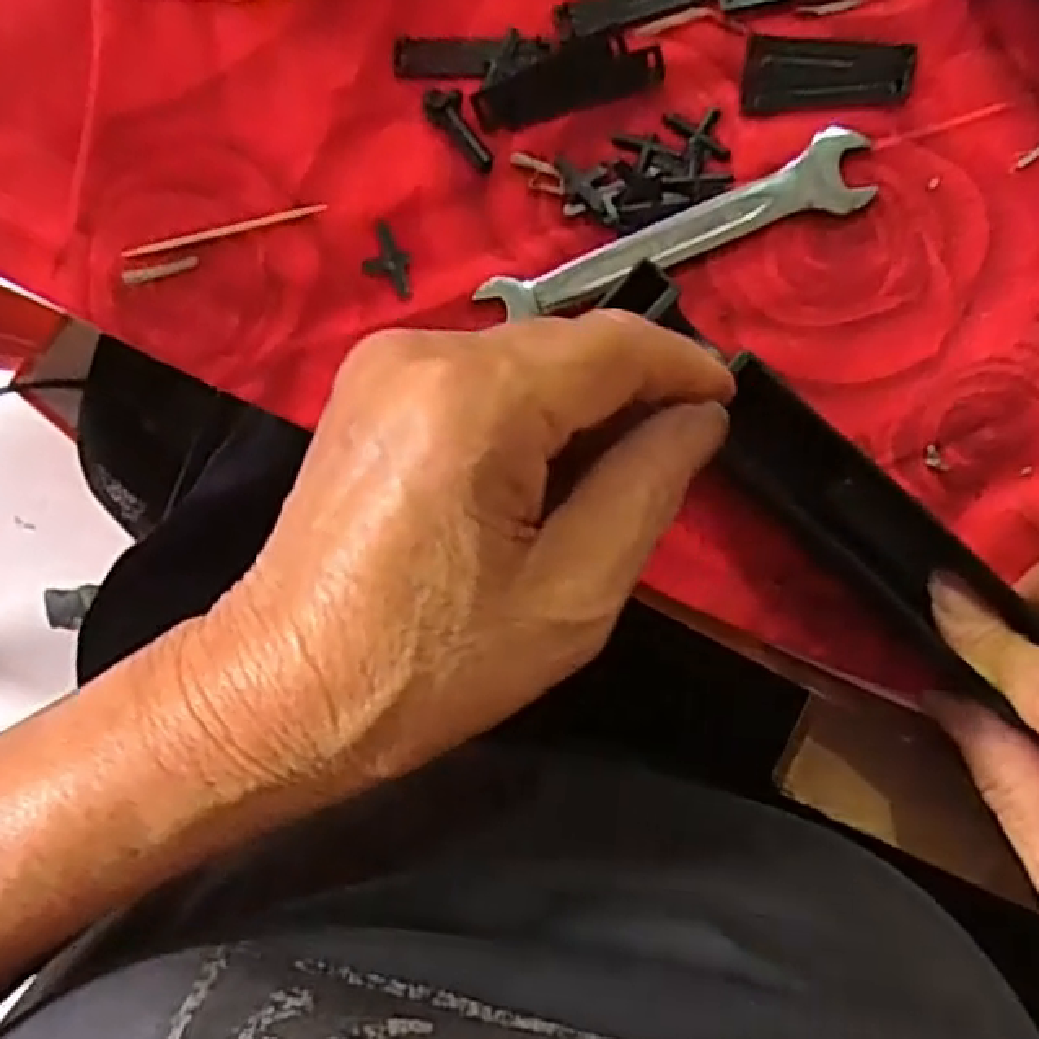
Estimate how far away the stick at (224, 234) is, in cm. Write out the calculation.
Edges: (121, 256), (327, 206)
Real size across the line of sight ≈ 6.2 cm
Apparent size = sqrt((327 - 121)^2 + (256 - 206)^2) = 212 px
Focal length ≈ 1000 px
Depth = focal length * real size / apparent size = 1000 * 6.2 / 212 = 29.2 cm
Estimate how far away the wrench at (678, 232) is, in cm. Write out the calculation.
Edges: (505, 305), (871, 143)
Real size across the line of sight ≈ 11.2 cm
Apparent size = sqrt((871 - 505)^2 + (305 - 143)^2) = 400 px
Depth = focal length * real size / apparent size = 1000 * 11.2 / 400 = 28.0 cm
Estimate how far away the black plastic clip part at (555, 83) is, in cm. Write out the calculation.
Edges: (471, 105), (659, 48)
Real size across the line of sight ≈ 5.6 cm
Apparent size = sqrt((659 - 471)^2 + (105 - 48)^2) = 196 px
Depth = focal length * real size / apparent size = 1000 * 5.6 / 196 = 28.6 cm
